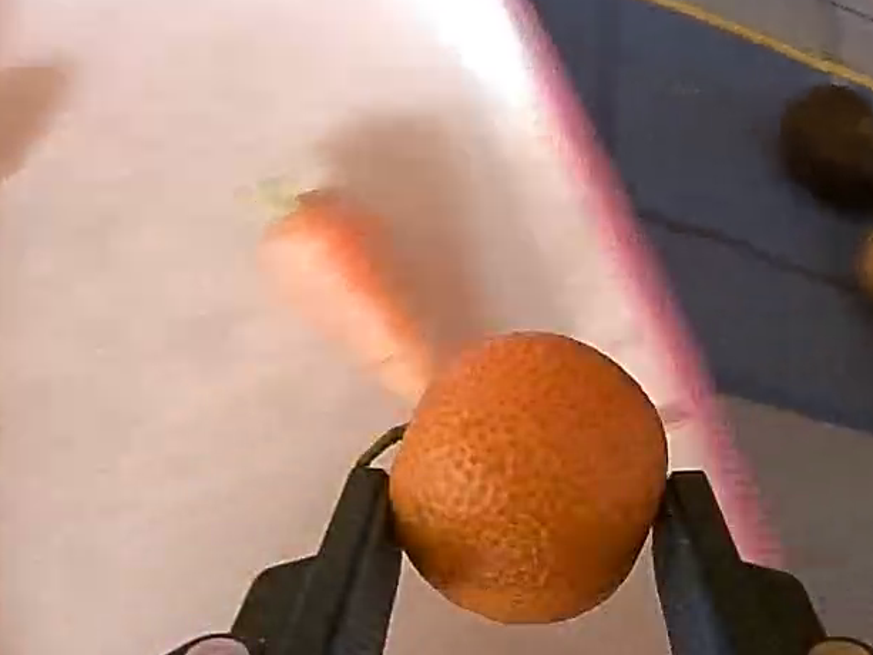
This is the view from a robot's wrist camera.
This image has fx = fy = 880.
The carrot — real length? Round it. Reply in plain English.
Probably 4 cm.

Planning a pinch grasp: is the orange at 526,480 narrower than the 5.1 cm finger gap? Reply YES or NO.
YES

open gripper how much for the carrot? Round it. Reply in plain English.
That'd be about 2 cm.

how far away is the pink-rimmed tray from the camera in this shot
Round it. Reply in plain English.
The camera is 15 cm from the pink-rimmed tray.

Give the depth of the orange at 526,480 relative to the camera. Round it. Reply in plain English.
That's 10 cm.

